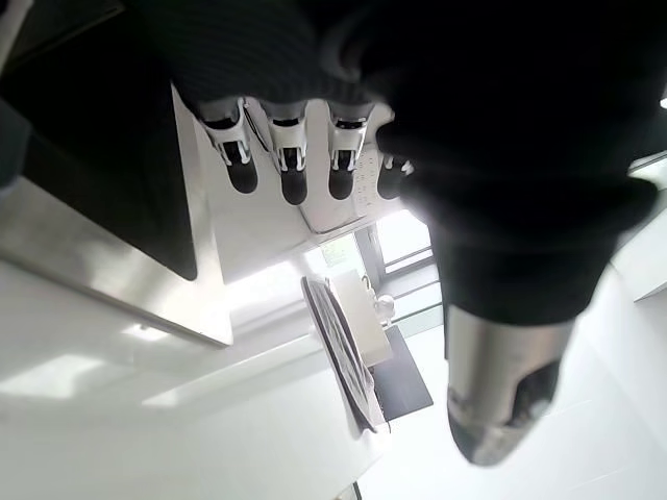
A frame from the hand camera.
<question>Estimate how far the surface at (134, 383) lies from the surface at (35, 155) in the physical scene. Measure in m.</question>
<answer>0.063</answer>
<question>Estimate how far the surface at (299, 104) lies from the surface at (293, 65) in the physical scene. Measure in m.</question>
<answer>0.055</answer>
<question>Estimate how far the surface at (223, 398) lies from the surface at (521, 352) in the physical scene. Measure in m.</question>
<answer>0.103</answer>
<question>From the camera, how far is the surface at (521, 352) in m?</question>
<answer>0.062</answer>
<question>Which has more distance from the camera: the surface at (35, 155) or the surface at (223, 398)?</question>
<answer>surface at (223, 398)</answer>
